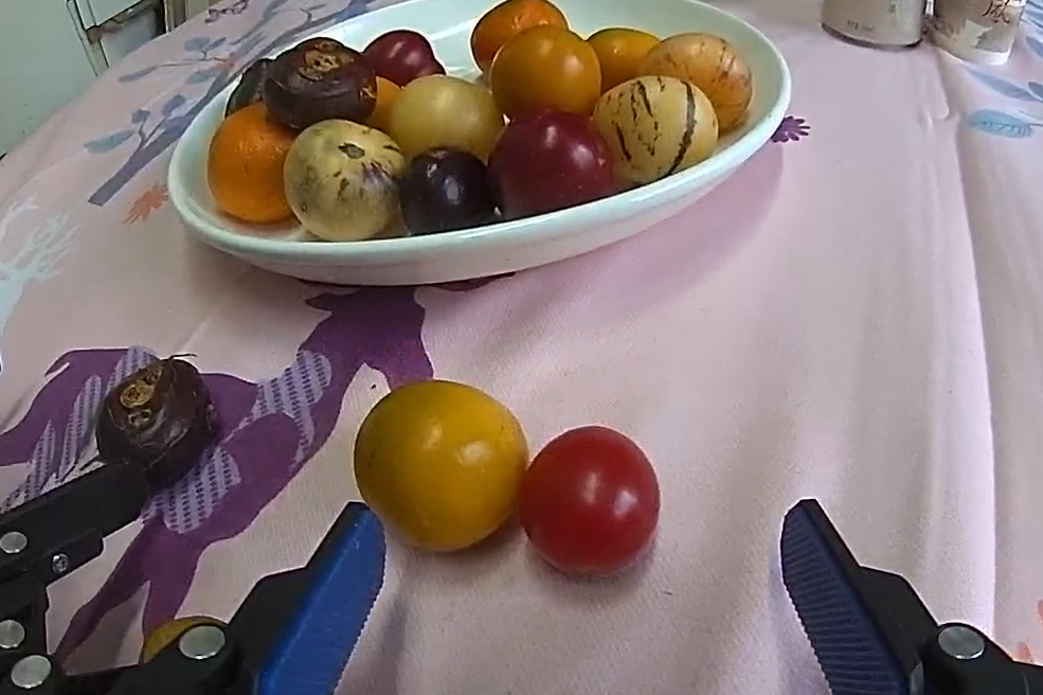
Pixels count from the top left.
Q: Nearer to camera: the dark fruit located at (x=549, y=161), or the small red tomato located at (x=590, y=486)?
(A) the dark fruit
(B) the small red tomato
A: (B) the small red tomato
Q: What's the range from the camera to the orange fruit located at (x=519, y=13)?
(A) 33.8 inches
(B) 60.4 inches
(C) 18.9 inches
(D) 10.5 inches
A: (D) 10.5 inches
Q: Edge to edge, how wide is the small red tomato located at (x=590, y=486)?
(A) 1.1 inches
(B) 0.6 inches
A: (A) 1.1 inches
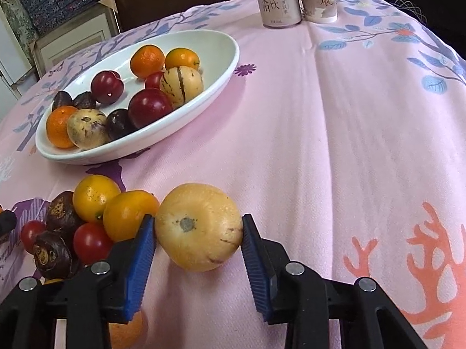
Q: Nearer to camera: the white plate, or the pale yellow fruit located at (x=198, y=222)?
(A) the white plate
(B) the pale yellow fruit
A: (B) the pale yellow fruit
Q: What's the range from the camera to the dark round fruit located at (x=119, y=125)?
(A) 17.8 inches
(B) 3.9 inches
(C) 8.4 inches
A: (C) 8.4 inches
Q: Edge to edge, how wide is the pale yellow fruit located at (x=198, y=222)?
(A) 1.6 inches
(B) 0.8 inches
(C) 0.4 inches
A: (A) 1.6 inches
